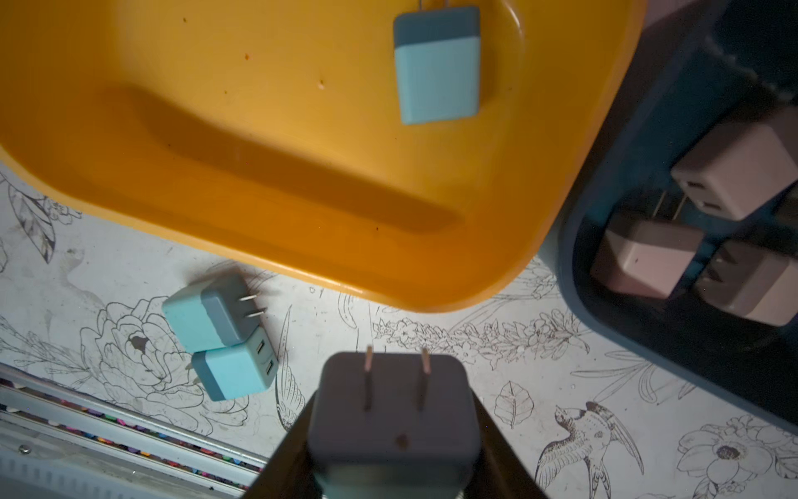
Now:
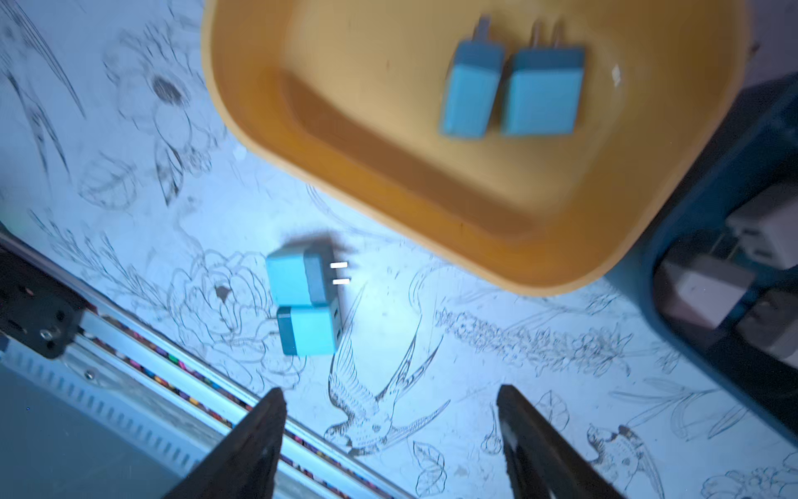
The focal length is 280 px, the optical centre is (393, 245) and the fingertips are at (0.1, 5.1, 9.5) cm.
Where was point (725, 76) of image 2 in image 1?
[624, 11]
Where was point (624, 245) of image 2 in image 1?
[538, 235]
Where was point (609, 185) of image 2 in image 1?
[525, 162]
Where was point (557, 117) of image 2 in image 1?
[456, 98]
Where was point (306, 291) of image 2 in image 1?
[214, 333]
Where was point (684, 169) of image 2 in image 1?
[594, 130]
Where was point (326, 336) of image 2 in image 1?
[252, 374]
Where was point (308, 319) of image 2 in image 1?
[226, 360]
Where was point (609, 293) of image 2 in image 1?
[552, 274]
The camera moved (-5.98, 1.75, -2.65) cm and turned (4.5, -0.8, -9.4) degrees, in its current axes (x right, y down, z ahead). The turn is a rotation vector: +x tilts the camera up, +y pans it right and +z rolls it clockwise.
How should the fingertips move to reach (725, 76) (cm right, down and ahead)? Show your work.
Match in image 1: (624, 11)
Lens distortion: small
Without the rotation = (624, 11) rotated by (-4.5, 0.8, 9.4) degrees = (650, 82)
Disparity in x = 650 - 725 = -75 px
Pixels from centre = 650 - 393 = 257 px
Depth = (focal length · move right - pixels from centre · move ahead) / disparity = (280 · (-5.98) - 257 · (-2.65)) / (-75) = (-1674.4 - (-681.05)) / (-75) = -993.35 / (-75) = 13.2 cm
Right of the camera ≈ 15.7 cm
Down from the camera ≈ -7.4 cm
From the fingertips = (right, down, depth) - fingertips = (15.7, -7.4, 13.2) - (0.1, 5.1, 9.5) = (15.6, -12.5, 3.7) cm
Between the fingers? no
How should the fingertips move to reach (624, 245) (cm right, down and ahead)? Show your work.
Match in image 1: (538, 235)
Lens distortion: small
Without the rotation = (538, 235) rotated by (-4.5, 0.8, 9.4) degrees = (541, 281)
Disparity in x = 541 - 624 = -83 px
Pixels from centre = 541 - 393 = 148 px
Depth = (focal length · move right - pixels from centre · move ahead) / disparity = (280 · (-5.98) - 148 · (-2.65)) / (-83) = (-1674.4 - (-392.2)) / (-83) = -1282.2 / (-83) = 15.4 cm
Right of the camera = (x - centre x) · depth / focal length = (624 - 393) · 15.4 / 280 = 12.7 cm
Down from the camera = (y - centre y) · depth / focal length = (245 - 245) · 15.4 / 280 = 0.0 cm
From the fingertips = (right, down, depth) - fingertips = (12.7, 0.0, 15.4) - (0.1, 5.1, 9.5) = (12.6, -5.1, 5.9) cm
Between the fingers? no
